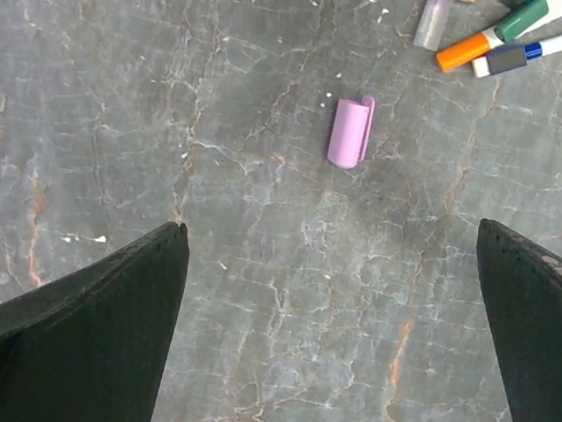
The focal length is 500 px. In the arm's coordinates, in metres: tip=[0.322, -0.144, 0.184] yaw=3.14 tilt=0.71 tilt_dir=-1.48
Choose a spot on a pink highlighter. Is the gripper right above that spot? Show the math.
Pink highlighter: pixel (354, 112)
Where the gripper would land: (353, 154)
Error right in the image ≈ 0.001 m
Error up in the image ≈ 0.026 m
Image right, in the arm's axes = (cos(yaw), sin(yaw)) = (cos(3.14), sin(3.14)) = (-1.000, 0.002)
Image up, in the arm's axes = (-sin(yaw), cos(yaw)) = (-0.002, -1.000)
Move = error right × image right + error up × image up = 0.001 × (-1.000, 0.002) + 0.026 × (-0.002, -1.000) = (-0.001, -0.026) m
Target = tip + move = (0.322, -0.144) + (-0.001, -0.026) = (0.321, -0.170) m
Length of the move = √((-0.001)² + (-0.026)²) = 0.026 m
Lined up (within 0.02 m)? 0.026 ≥ 0.02, so no
